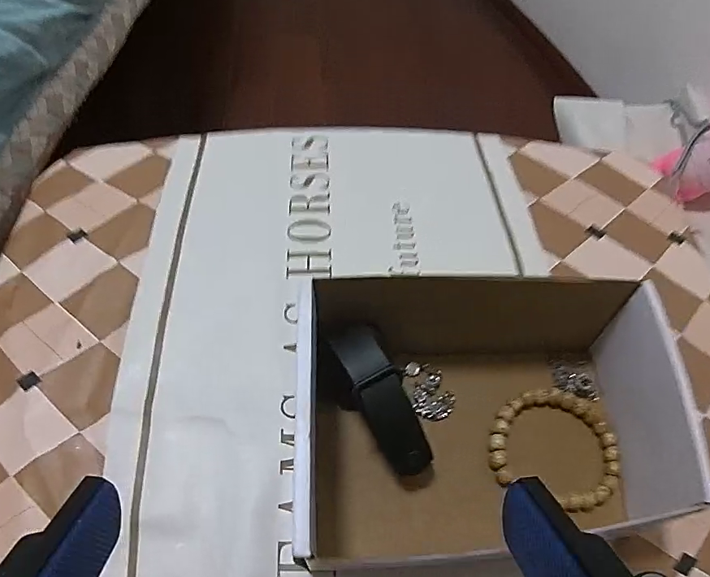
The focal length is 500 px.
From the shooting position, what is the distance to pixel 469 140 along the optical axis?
15.95 inches

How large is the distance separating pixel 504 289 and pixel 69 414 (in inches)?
9.66

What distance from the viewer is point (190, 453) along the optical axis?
0.24 metres

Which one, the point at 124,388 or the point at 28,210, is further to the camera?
the point at 28,210

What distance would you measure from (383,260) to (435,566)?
0.19m

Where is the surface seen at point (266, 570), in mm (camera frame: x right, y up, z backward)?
(-40, -133, -206)

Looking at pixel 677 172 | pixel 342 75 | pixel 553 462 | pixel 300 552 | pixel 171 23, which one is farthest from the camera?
pixel 171 23

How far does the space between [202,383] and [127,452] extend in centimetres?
5.7

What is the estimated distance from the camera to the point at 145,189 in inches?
13.97

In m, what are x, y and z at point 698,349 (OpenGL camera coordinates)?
(0.246, -0.035, -0.293)

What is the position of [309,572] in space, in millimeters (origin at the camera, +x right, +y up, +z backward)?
(-20, -133, -207)

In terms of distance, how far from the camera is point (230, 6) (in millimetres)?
1646

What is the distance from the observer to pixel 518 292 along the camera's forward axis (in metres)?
0.23

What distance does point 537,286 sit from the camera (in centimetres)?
23.1

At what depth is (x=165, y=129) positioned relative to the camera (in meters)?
1.14

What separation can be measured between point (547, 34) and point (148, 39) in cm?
133.2

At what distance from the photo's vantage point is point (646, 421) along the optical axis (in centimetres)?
22.1

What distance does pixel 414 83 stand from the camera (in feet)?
4.25

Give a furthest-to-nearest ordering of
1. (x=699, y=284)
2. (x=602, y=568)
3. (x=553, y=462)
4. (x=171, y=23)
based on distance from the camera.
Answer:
(x=171, y=23)
(x=699, y=284)
(x=553, y=462)
(x=602, y=568)

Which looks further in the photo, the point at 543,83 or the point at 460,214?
the point at 543,83

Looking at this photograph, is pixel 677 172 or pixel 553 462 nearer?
pixel 553 462

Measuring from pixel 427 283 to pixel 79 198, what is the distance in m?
0.29

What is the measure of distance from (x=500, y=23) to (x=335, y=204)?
168.2 cm
